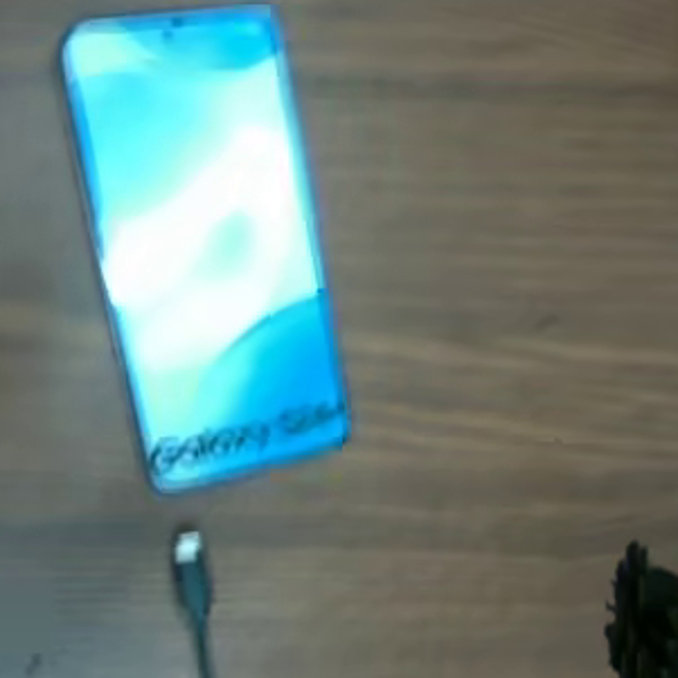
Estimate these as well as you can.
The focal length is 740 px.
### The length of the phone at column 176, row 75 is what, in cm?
15.9

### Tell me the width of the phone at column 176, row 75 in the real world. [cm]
7.7

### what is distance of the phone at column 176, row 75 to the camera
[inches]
9.7

